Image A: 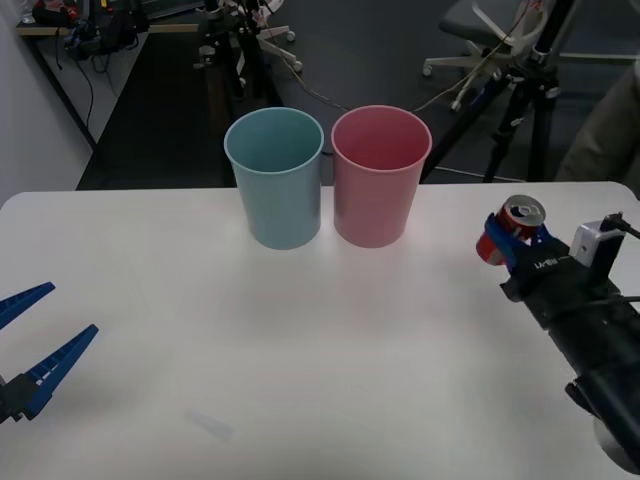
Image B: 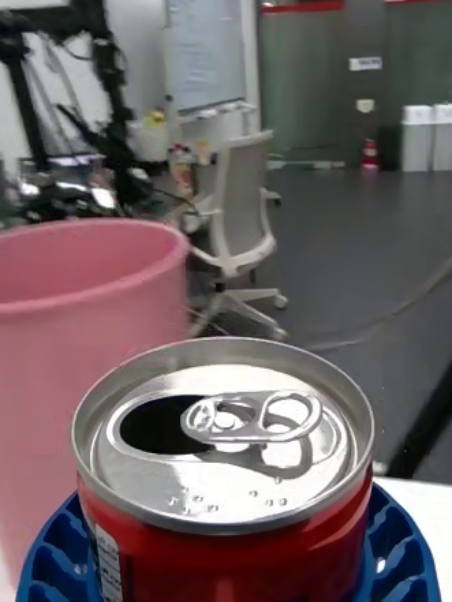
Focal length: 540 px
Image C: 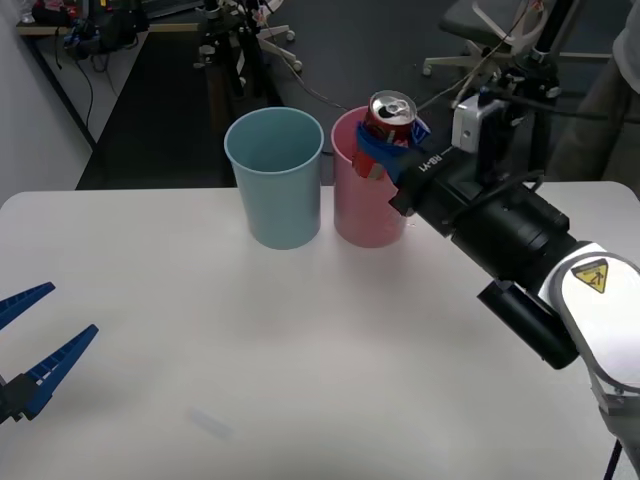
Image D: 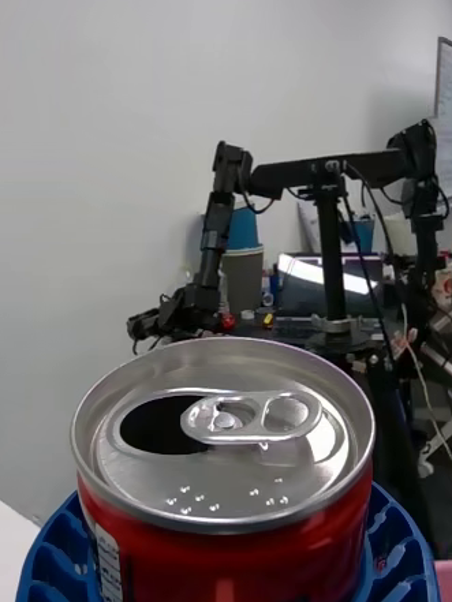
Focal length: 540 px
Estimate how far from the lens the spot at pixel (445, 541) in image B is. Approximately 38cm.
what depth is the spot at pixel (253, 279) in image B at Approximately 331cm.
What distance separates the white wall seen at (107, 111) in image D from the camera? Approximately 166cm.
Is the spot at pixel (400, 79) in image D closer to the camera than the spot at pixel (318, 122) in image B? Yes.
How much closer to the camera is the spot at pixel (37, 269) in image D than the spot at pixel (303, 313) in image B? 128cm.
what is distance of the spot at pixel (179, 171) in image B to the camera Approximately 205cm.
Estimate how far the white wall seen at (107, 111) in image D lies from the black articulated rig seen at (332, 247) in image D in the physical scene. Approximately 112cm.
